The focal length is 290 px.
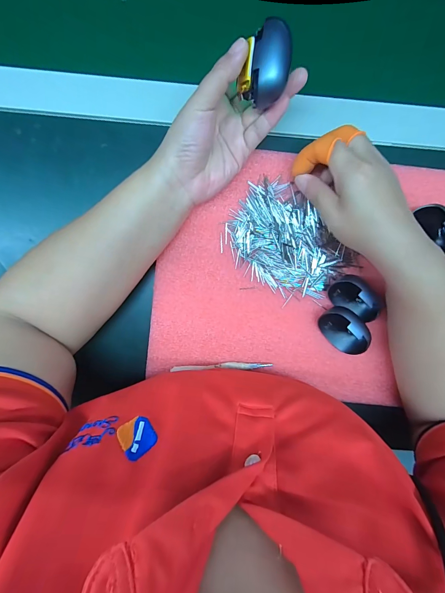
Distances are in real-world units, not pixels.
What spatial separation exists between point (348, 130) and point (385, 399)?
286 millimetres

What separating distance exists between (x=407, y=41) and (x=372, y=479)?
1.629 metres

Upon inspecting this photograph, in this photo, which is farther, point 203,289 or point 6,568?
point 203,289

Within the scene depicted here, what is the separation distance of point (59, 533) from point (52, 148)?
335 millimetres

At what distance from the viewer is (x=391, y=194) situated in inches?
9.44

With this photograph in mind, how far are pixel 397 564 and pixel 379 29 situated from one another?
169.4 centimetres

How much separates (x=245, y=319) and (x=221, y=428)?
5.14 inches

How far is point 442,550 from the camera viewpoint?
5.97 inches

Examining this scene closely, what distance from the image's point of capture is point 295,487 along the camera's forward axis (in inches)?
7.27

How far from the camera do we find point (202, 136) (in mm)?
243

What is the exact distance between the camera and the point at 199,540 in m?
0.148

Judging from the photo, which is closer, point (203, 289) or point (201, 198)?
point (201, 198)

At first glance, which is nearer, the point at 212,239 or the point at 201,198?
the point at 201,198

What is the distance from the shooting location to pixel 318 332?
31.8 centimetres

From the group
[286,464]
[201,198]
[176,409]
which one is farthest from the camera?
[201,198]

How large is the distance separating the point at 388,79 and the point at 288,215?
146.3 cm

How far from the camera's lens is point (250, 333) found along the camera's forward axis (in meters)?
0.317

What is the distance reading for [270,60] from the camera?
21.7cm

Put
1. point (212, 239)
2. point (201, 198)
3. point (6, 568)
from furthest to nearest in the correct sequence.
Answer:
1. point (212, 239)
2. point (201, 198)
3. point (6, 568)

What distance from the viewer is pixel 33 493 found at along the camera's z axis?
14.9 cm

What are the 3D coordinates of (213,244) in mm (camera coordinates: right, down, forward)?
(-10, -56, 307)

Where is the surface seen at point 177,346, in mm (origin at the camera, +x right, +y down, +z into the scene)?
(-50, 56, 318)

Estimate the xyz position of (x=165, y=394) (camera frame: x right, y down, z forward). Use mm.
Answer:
(-47, 80, 234)
